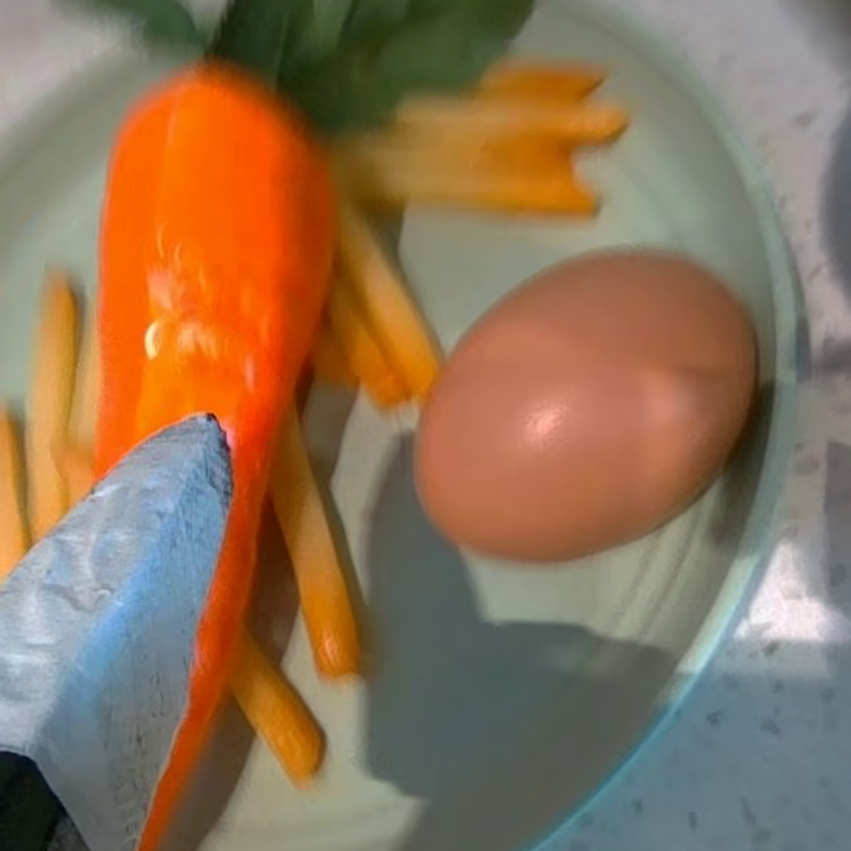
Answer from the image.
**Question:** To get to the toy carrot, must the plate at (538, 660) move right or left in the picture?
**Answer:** Left.

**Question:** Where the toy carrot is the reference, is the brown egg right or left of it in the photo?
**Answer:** Right.

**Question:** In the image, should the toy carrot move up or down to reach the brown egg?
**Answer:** Down.

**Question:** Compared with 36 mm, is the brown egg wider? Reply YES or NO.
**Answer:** YES.

